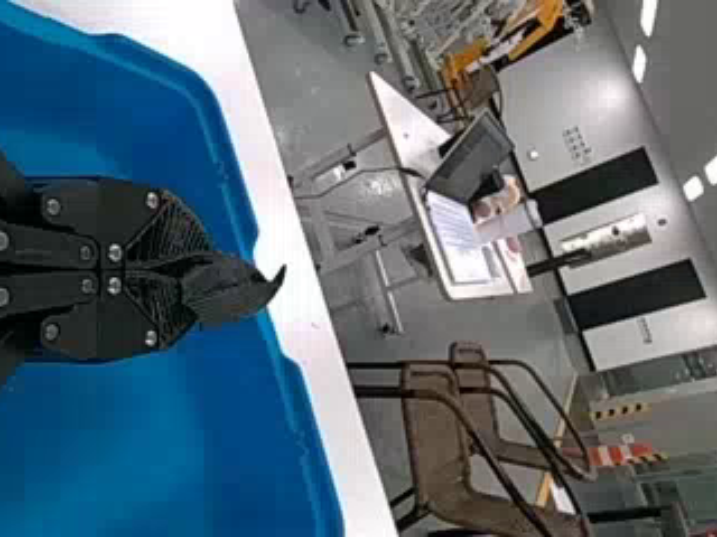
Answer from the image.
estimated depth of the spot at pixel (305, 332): 47 cm
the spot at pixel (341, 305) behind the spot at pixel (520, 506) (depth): 101 cm
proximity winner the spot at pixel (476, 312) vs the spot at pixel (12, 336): the spot at pixel (12, 336)
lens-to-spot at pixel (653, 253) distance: 819 cm
